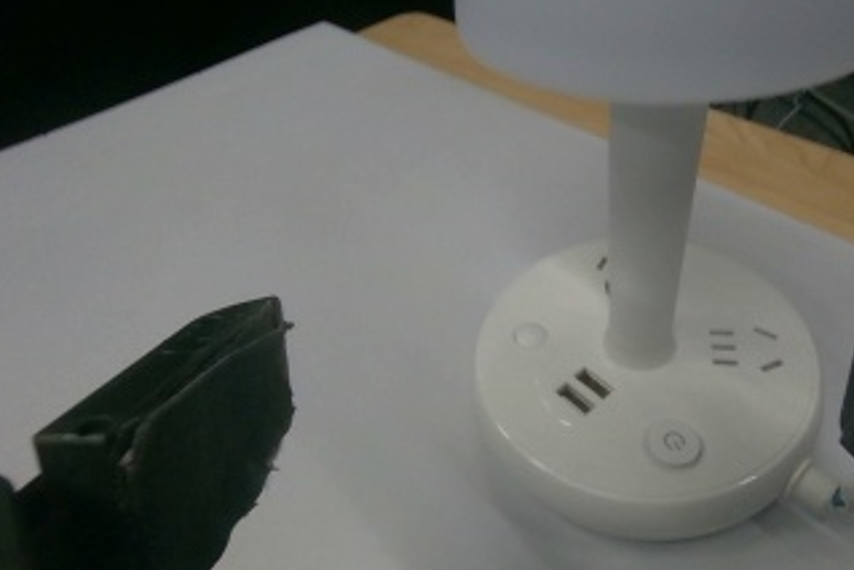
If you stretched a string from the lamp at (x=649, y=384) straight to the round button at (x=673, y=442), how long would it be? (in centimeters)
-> 2.3 centimeters.
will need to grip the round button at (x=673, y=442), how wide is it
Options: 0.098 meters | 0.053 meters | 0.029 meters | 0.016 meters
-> 0.016 meters
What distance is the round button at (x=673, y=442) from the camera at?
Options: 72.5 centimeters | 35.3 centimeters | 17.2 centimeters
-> 17.2 centimeters
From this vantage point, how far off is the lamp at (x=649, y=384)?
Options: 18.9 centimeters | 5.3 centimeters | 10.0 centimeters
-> 18.9 centimeters
